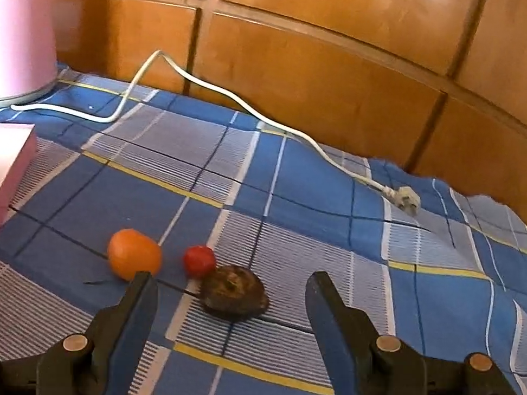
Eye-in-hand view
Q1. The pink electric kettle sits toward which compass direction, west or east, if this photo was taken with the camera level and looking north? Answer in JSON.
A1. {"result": "west"}

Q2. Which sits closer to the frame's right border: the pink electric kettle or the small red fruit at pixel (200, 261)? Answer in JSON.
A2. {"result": "the small red fruit"}

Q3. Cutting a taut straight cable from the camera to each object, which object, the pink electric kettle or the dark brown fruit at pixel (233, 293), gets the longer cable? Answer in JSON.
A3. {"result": "the pink electric kettle"}

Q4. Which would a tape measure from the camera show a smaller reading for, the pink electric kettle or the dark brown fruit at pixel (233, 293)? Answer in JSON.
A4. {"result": "the dark brown fruit"}

